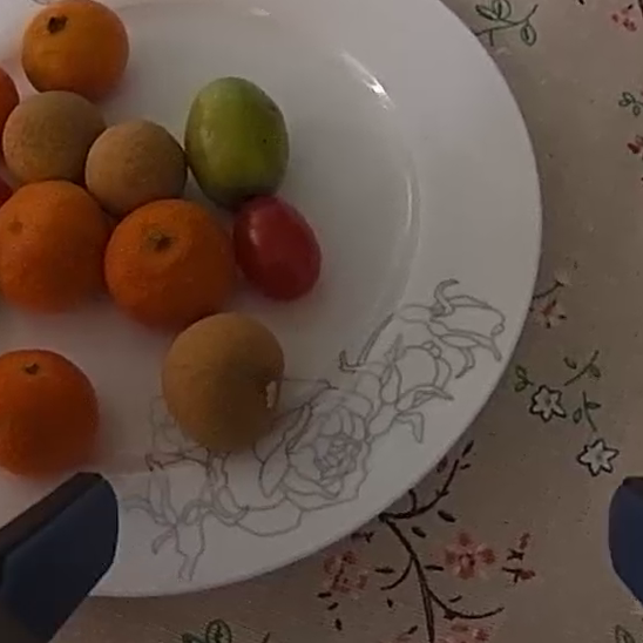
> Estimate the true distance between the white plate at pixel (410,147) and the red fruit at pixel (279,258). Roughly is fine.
5 cm
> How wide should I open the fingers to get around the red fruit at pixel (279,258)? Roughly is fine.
2 cm
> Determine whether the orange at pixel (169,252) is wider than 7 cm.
no
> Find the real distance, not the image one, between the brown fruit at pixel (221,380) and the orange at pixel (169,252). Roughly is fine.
3 cm
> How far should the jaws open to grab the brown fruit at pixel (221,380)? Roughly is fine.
3 cm
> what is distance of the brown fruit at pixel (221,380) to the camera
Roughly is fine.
18 cm
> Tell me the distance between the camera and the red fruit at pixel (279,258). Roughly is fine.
20 cm
